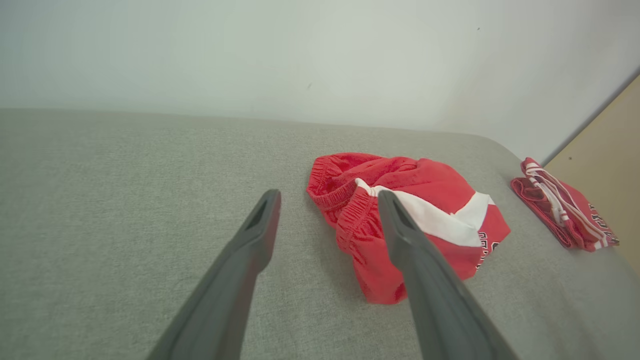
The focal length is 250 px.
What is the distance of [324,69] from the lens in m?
0.527

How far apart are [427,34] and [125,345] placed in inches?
27.71

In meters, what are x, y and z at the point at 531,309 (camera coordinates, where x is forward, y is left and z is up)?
(0.263, -0.236, -0.135)

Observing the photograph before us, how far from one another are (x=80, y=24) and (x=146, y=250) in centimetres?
42.6

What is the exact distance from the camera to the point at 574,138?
98.5 cm

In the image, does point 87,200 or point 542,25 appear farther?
point 542,25

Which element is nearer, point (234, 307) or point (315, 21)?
point (234, 307)

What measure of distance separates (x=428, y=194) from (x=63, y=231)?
32.5 cm

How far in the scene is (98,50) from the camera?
1.255ft

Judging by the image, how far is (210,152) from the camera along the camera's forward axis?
0.293m

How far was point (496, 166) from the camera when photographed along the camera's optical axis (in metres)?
0.486

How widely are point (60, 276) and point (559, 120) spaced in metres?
1.393

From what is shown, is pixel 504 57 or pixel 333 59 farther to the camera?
pixel 504 57

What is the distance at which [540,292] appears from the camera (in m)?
0.283

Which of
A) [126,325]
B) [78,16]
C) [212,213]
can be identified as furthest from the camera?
[78,16]

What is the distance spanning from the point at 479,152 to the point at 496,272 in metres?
0.324

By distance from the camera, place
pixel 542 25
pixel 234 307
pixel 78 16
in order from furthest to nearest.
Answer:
pixel 542 25 → pixel 78 16 → pixel 234 307

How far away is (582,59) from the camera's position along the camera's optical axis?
2.356ft

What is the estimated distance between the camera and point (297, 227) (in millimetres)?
245

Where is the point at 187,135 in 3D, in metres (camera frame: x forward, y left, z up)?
(0.308, 0.175, 0.072)

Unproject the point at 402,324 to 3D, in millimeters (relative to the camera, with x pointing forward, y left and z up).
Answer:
(212, -71, -119)

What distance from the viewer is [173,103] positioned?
1.579ft
